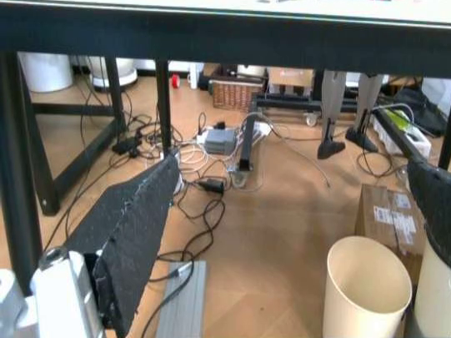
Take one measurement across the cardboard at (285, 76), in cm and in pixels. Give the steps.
Physical span ≈ 33.9 cm
Opposite edges: (270, 75), (313, 78)
Span in pixels = √((313 - 270)² + (78 - 75)²) = 43 px
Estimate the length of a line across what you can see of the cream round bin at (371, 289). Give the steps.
Physical span ≈ 22.2 cm
Opposite edges: (326, 286), (411, 292)
Span in pixels = √((411 - 326)² + (292 - 286)²) = 85 px
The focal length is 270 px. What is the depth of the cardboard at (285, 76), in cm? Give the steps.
Distance = focal length × physical span / span in pixels = 270 × 33.9 / 43 = 212.9 cm
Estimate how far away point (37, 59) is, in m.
2.214
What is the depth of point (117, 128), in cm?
178.5
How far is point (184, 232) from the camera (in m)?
1.209
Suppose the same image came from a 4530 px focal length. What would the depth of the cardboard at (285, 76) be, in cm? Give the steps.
Distance = focal length × physical span / span in pixels = 4530 × 33.9 / 43 = 3571.3 cm
